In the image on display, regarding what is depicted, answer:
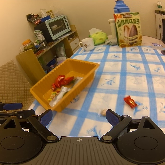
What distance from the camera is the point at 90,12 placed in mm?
1071

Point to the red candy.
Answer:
(130, 101)

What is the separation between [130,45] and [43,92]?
2.072 ft

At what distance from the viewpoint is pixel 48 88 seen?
45.1cm

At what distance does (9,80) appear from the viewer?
0.742m

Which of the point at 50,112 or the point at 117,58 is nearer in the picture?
the point at 50,112

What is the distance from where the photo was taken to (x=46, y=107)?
281mm

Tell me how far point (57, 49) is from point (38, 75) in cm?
53.7

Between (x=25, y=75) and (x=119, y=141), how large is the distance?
1323 millimetres

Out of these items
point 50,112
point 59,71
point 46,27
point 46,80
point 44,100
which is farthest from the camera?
point 46,27

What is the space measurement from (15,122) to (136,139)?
0.098m

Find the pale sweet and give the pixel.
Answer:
(103, 112)

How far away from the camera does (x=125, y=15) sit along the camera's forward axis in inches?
16.92

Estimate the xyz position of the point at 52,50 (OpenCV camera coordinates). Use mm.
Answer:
(-480, -522, 1438)

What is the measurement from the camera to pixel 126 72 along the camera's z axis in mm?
396

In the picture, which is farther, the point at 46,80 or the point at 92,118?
the point at 46,80

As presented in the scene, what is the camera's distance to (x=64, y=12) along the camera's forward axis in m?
1.161

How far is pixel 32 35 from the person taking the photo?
108.1cm

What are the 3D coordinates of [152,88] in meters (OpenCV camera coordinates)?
(0.268, 0.019, 0.291)
